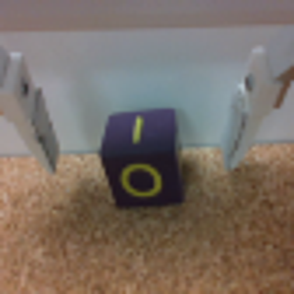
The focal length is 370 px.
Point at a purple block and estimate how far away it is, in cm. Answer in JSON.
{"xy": [141, 155], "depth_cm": 16.3}
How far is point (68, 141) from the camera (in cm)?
21.9
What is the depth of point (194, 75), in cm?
18.6
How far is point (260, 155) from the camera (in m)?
0.199
